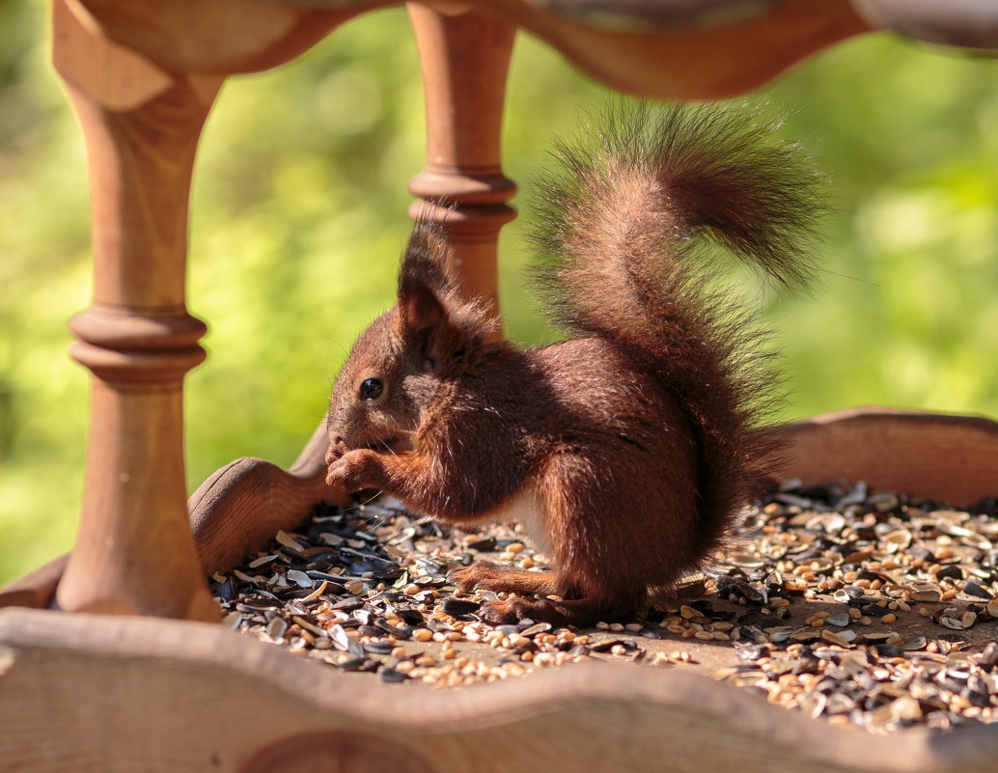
Find the depth of the red squirrel. -> 0.648 m
